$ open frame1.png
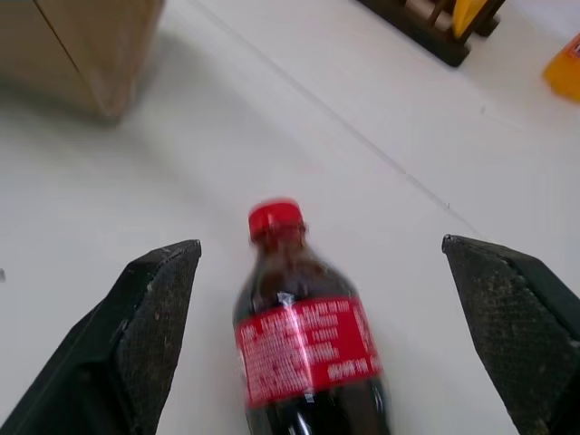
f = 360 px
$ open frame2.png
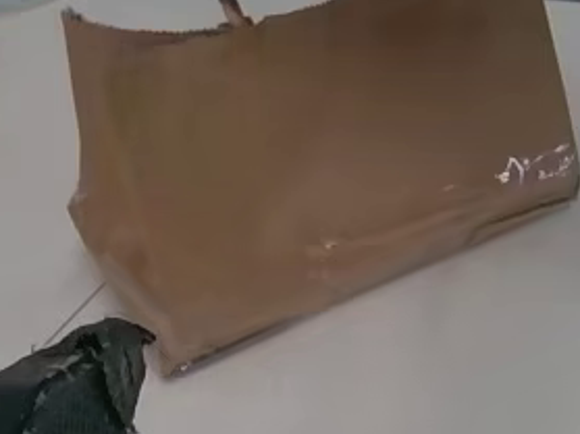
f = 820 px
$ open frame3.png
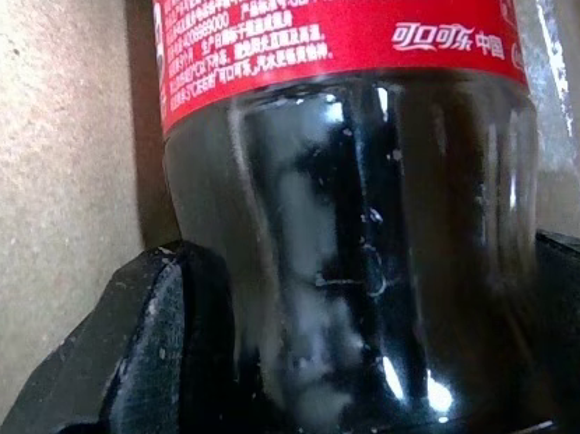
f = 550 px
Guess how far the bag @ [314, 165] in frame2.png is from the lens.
about 0.330 m
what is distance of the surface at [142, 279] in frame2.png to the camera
about 0.321 m
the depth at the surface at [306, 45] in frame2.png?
about 0.312 m
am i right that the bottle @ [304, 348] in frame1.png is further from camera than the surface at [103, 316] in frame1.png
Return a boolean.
true
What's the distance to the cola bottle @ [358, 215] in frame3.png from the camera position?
about 0.076 m
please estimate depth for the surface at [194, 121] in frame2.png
about 0.301 m
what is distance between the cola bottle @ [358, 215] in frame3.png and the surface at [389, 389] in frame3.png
about 0.024 m
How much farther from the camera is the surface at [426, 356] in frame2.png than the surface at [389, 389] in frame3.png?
0.250 m
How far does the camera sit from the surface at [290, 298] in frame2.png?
about 0.339 m
